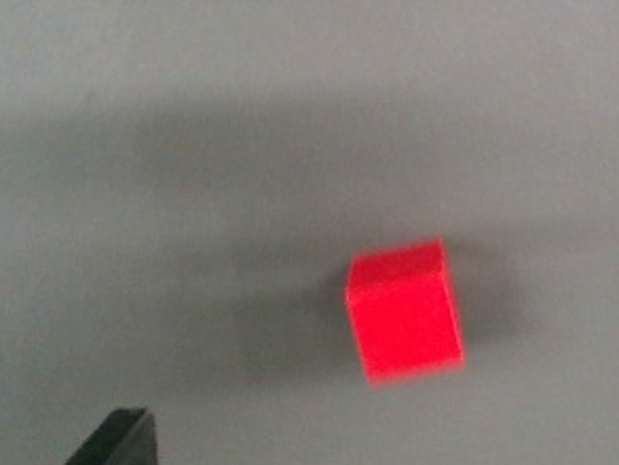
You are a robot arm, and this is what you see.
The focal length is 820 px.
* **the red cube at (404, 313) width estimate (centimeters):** 3.6
